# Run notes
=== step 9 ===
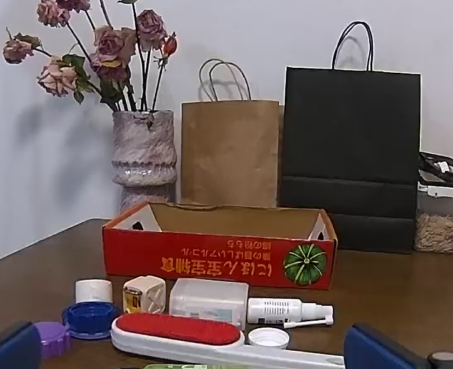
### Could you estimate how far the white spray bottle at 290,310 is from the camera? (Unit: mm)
497 mm.

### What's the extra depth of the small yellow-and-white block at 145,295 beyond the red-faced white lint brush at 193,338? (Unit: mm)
91 mm.

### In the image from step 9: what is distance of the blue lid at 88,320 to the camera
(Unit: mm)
450 mm.

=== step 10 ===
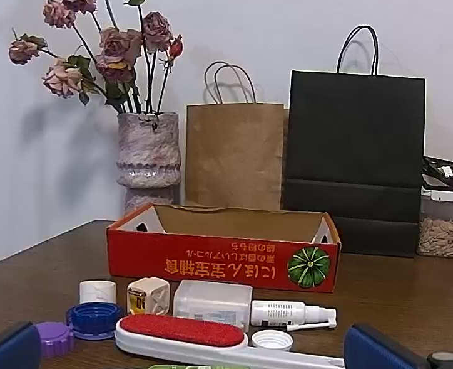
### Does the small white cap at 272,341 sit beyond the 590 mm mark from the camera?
Nope.

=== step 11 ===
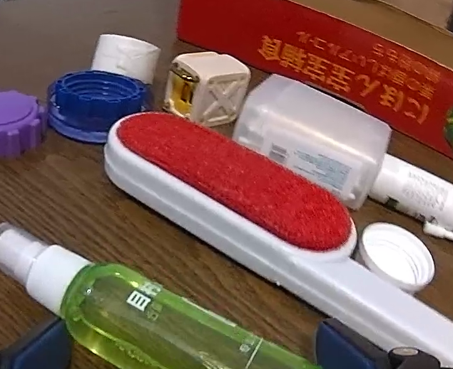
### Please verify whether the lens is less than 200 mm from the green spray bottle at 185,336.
Yep.

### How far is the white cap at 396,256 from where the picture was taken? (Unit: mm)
213 mm.

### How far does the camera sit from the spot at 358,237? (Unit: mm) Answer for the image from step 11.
244 mm.

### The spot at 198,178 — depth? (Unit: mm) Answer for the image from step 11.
204 mm.

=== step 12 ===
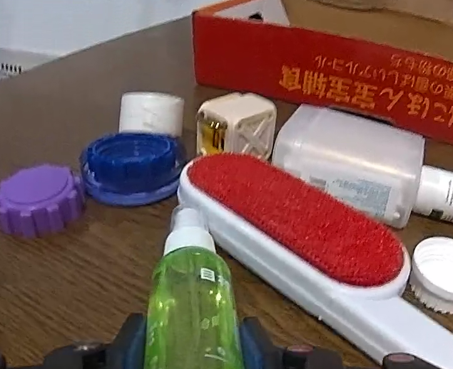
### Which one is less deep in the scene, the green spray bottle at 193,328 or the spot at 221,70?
The green spray bottle at 193,328.

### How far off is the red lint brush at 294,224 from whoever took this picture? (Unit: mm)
205 mm.

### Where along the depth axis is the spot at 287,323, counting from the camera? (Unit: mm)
192 mm.

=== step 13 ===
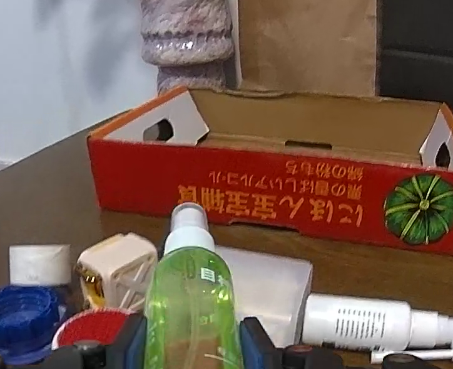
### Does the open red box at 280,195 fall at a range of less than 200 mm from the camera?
Nope.

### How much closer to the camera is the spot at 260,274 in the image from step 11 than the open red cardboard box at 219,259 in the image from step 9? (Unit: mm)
431 mm.

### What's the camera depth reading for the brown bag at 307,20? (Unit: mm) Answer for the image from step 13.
582 mm.

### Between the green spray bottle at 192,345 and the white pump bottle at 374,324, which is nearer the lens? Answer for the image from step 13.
The green spray bottle.

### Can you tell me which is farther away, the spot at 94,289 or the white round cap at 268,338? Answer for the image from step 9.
The spot at 94,289.

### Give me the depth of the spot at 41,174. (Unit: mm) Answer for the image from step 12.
258 mm.

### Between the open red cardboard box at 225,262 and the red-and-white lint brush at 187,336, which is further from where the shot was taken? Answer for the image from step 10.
The open red cardboard box.

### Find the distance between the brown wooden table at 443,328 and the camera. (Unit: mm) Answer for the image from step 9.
488 mm.

